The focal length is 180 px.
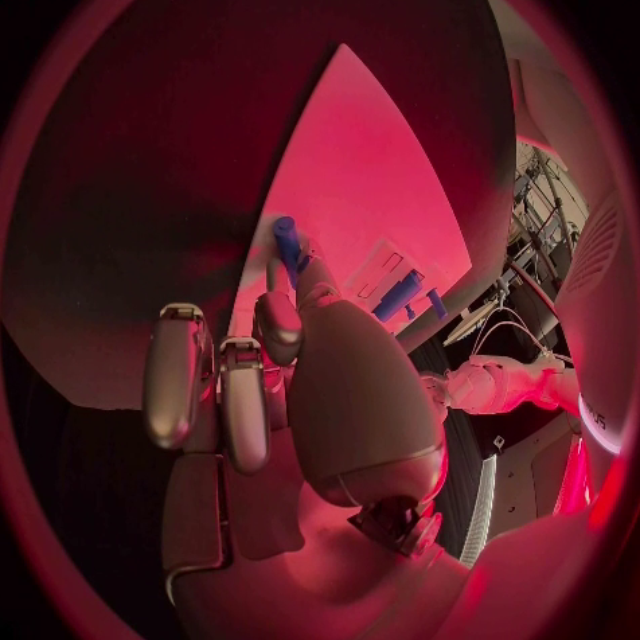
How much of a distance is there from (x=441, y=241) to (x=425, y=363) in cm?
209.8

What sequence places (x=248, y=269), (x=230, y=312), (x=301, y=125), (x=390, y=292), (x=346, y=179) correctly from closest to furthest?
1. (x=301, y=125)
2. (x=346, y=179)
3. (x=248, y=269)
4. (x=230, y=312)
5. (x=390, y=292)

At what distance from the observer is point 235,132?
6.1 cm

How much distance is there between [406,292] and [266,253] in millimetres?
144

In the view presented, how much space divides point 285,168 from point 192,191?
0.051 metres

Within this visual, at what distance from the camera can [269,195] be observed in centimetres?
9.0

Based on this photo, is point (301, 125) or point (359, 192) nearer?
point (301, 125)

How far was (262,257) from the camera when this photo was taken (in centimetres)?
12.0

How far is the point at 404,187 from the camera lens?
115 mm

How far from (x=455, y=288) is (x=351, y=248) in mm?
363

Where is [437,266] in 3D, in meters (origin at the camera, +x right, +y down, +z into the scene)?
(0.170, -0.061, 0.226)

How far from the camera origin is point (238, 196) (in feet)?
0.281

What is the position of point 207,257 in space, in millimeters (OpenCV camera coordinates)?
(-75, -33, 104)

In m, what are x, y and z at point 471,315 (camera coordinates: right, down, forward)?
(1.381, -0.031, 1.321)

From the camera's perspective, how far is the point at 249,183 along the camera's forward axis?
0.083 metres

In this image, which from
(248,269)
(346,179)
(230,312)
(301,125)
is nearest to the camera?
(301,125)

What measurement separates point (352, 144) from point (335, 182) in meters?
0.021

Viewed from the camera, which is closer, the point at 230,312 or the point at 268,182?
the point at 268,182

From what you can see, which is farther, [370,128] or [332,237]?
[332,237]

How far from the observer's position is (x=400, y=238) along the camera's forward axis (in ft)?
0.511

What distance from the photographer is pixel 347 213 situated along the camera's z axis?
0.385 ft

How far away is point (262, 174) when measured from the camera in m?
0.082

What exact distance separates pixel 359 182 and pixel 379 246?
62 mm
